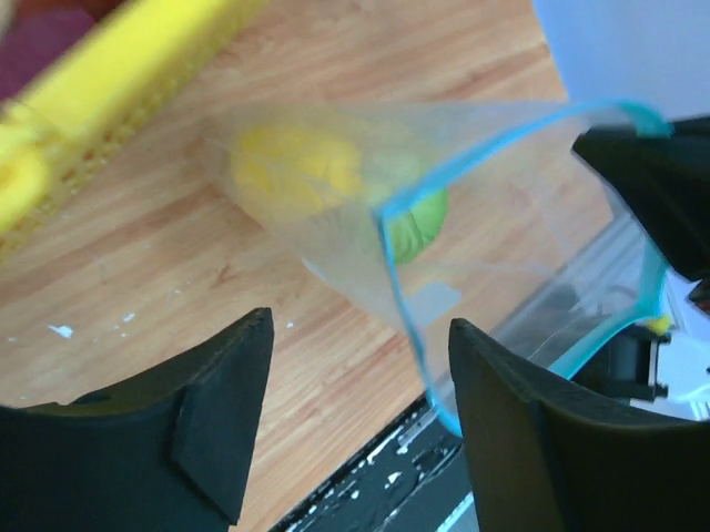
**Question:** Depth to the spot at pixel (100,246), please.
A) 31.3 cm
B) 15.5 cm
**Answer:** A

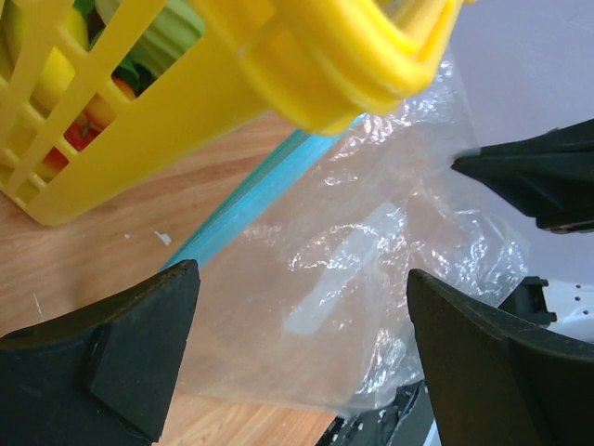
**Question:** Depth to the spot at pixel (556,190), please.
A) 42.8 cm
B) 23.6 cm
**Answer:** B

